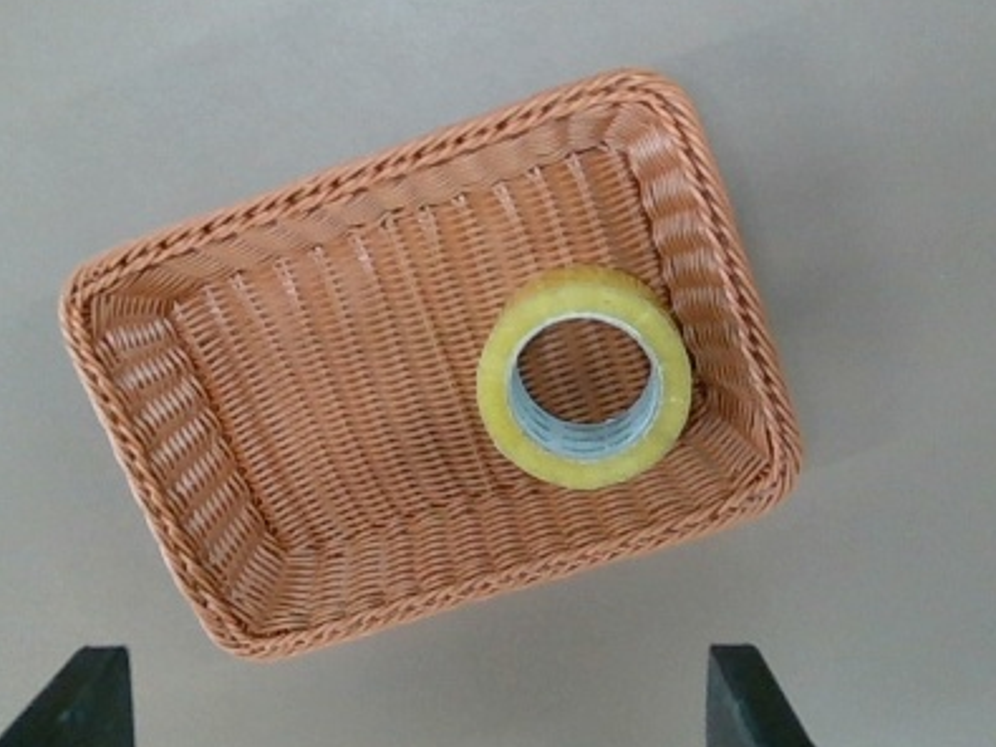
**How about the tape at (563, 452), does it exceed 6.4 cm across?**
yep

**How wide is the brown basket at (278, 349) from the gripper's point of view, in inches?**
approx. 9.8 in

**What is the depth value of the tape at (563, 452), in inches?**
approx. 20.7 in

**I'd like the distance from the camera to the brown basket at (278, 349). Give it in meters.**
approx. 0.571 m

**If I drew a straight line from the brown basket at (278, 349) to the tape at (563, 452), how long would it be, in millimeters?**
approx. 177 mm

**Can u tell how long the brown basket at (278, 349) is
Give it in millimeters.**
approx. 347 mm

